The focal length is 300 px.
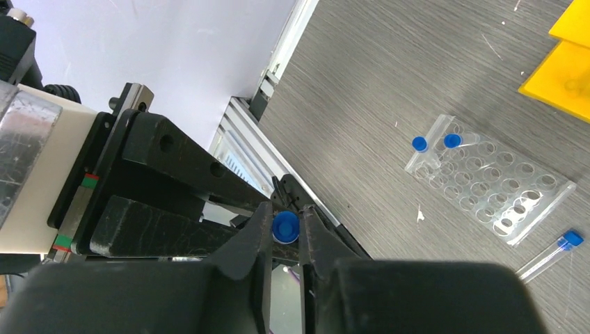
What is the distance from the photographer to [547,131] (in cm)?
29.0

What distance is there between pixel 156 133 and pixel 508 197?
0.34m

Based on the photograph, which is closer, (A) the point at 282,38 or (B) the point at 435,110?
(B) the point at 435,110

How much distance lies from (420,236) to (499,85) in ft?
0.64

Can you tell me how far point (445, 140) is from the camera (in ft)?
0.90

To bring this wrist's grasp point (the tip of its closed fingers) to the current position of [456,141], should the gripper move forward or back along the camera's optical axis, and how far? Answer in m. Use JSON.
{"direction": "forward", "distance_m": 0.122}

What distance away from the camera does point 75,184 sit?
0.383 feet

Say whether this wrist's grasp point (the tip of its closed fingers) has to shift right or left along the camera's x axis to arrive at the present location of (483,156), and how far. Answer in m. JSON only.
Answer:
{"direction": "right", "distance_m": 0.212}

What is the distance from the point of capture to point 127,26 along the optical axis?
419 millimetres

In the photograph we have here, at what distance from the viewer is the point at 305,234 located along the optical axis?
100mm

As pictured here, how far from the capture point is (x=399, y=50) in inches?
14.97

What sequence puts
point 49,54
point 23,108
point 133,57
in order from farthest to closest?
point 133,57, point 49,54, point 23,108

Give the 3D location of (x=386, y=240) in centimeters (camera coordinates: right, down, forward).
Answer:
(13.3, 9.7, 41.8)

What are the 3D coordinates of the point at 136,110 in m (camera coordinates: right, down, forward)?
(-0.066, -0.026, 0.127)

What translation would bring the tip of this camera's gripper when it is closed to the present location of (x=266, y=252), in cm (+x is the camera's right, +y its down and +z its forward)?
(-0.5, 0.8, -5.5)

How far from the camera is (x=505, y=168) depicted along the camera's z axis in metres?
0.31

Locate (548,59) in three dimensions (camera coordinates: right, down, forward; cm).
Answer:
(23.7, -10.2, 27.4)

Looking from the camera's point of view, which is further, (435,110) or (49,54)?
(49,54)

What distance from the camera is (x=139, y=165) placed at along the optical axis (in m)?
0.13

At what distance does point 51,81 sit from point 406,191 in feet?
1.66

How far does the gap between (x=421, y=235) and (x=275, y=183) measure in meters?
0.26

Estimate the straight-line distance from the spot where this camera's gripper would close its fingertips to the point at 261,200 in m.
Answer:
0.03

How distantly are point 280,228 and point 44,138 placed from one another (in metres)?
0.09

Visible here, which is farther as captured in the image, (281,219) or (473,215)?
(473,215)

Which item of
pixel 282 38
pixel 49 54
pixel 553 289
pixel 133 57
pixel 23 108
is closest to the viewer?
pixel 23 108

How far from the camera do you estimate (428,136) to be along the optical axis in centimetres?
35.6

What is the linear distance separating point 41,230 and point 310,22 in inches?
18.04
